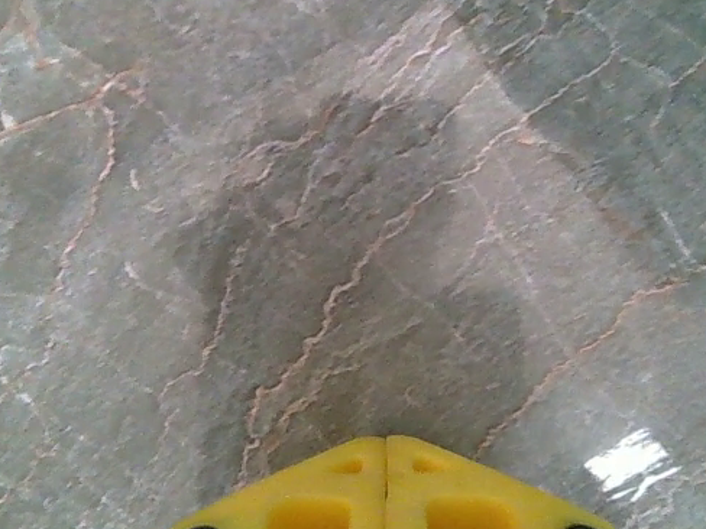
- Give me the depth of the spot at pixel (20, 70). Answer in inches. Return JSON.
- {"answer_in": 3.4}
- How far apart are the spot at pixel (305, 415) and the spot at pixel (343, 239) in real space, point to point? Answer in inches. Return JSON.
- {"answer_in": 1.2}
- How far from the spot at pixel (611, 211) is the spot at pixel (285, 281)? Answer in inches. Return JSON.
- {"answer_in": 2.1}
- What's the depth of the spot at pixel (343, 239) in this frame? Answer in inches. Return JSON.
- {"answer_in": 3.5}
